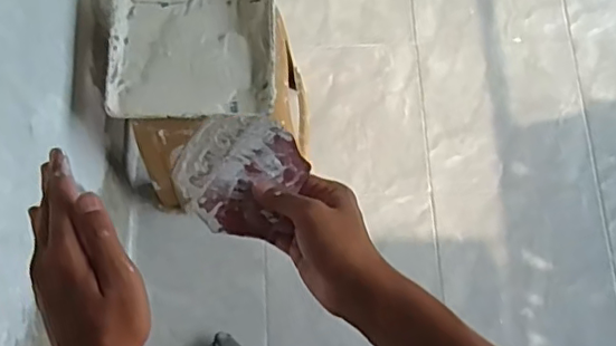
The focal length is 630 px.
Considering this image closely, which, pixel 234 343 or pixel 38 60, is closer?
pixel 38 60

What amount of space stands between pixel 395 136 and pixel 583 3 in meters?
0.600

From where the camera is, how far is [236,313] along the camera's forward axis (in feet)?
4.681

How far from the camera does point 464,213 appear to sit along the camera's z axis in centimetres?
145.4

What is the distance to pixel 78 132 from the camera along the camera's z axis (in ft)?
3.569

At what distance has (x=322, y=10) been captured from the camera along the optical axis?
1.604 meters

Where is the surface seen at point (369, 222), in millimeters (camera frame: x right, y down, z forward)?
(140, 114, 1436)

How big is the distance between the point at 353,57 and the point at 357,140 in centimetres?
21.8

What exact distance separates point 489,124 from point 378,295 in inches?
45.53

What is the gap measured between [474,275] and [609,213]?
355 millimetres

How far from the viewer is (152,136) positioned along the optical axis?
112.0 centimetres

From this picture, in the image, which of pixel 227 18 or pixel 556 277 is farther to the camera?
pixel 556 277

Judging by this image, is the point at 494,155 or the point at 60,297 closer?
the point at 60,297

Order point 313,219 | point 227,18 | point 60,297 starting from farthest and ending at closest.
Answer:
point 227,18, point 313,219, point 60,297

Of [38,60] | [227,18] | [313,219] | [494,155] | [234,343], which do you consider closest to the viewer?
[313,219]

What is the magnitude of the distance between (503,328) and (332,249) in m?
1.068

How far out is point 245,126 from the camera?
0.517 m

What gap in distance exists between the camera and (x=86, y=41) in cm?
115.0

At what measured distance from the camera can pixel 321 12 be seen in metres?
1.603

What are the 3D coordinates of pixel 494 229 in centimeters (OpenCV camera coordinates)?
(42.6, 12.9, 144.2)

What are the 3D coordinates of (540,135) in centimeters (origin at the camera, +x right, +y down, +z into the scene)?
(55.2, -8.9, 150.4)

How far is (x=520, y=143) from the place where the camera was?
1502mm

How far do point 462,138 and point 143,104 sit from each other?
802mm
